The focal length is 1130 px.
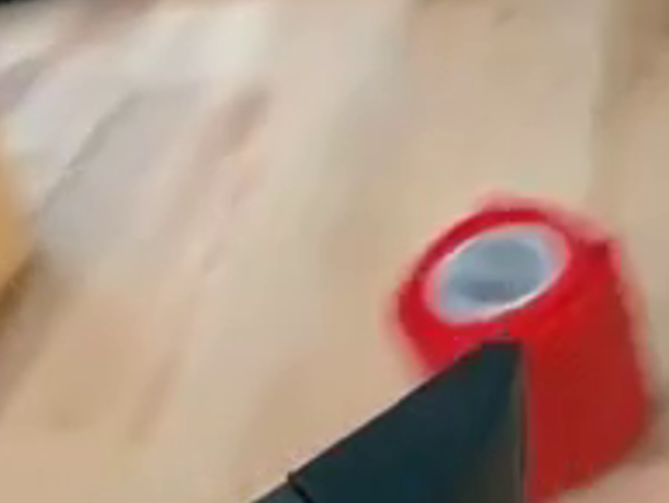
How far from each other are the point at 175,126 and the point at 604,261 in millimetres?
278

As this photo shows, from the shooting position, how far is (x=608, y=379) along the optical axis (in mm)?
262

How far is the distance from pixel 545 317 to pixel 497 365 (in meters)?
0.158

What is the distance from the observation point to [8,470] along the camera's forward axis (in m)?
0.364

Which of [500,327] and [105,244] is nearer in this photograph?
[500,327]

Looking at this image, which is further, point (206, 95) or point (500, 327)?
point (206, 95)

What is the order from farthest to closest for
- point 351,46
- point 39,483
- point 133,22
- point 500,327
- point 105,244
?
1. point 133,22
2. point 351,46
3. point 105,244
4. point 39,483
5. point 500,327

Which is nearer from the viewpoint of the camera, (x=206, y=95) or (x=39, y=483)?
(x=39, y=483)

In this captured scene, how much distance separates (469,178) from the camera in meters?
0.394

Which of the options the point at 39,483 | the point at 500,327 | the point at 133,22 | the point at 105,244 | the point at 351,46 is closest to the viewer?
the point at 500,327

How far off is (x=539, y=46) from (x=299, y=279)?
14.4 cm

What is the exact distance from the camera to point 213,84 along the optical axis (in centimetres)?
51.7

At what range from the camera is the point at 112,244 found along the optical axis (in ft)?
1.448

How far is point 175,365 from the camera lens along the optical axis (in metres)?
0.373

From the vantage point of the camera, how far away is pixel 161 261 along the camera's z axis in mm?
422

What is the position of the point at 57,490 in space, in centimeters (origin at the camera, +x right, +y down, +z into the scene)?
(-7.4, 6.7, 34.9)

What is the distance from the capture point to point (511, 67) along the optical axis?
1.450 feet

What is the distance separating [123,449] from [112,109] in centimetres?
21.8

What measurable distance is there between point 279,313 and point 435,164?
0.263 feet

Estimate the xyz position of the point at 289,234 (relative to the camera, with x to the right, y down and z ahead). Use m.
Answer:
(-0.014, -0.006, 0.407)

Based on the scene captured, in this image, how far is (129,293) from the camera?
0.413m

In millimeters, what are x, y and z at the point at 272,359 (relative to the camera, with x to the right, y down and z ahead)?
(-17, 32, 358)

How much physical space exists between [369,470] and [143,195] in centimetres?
39.2
